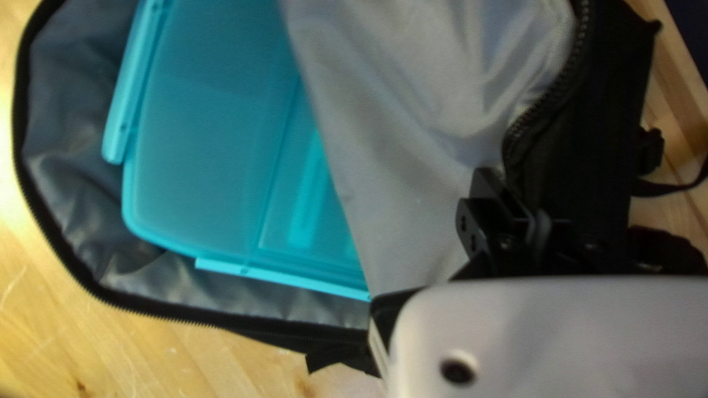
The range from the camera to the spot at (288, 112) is 23.5 cm.
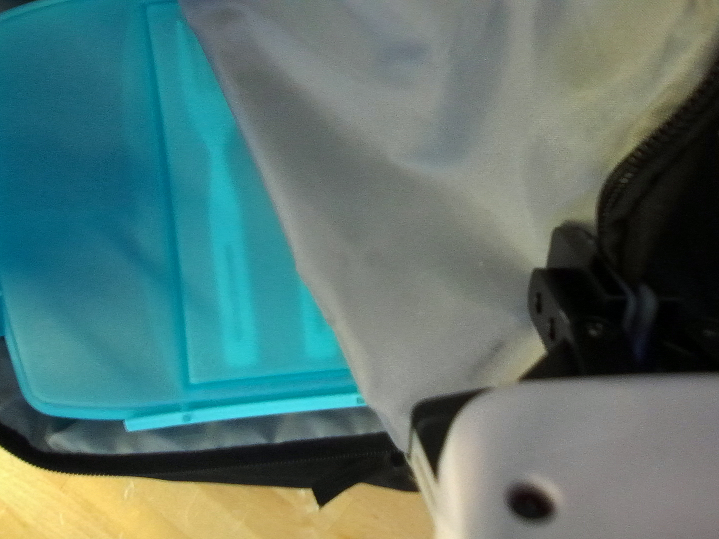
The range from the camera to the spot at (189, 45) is 23.7 cm.
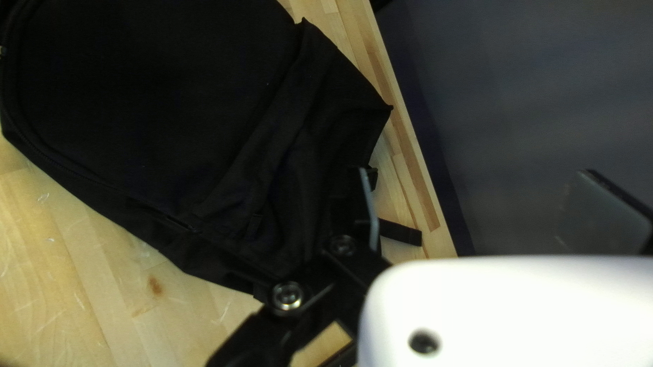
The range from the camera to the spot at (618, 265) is 8.0 cm.
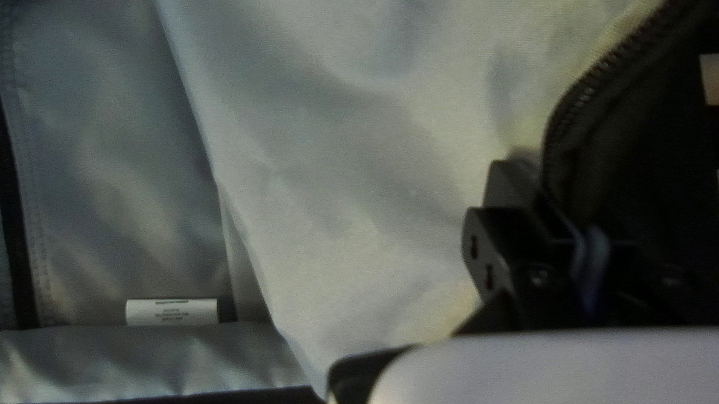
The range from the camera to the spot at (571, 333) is 8.7 cm.
